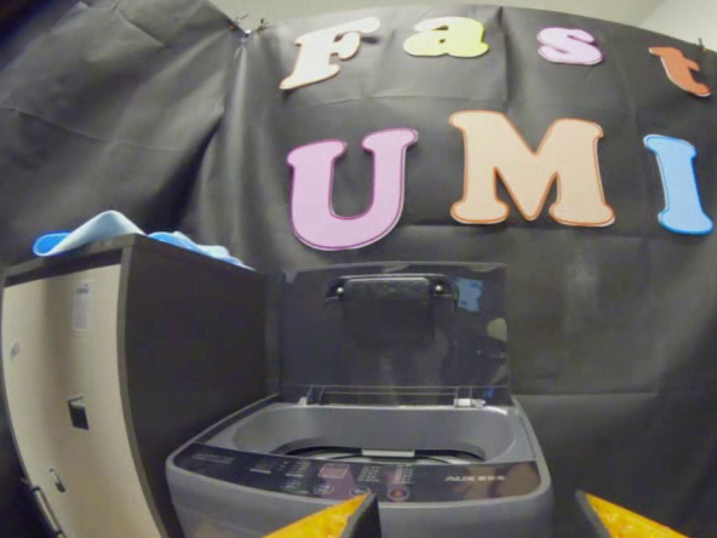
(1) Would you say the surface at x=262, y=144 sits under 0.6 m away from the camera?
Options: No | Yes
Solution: No
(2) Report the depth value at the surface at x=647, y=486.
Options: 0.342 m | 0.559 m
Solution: 0.559 m
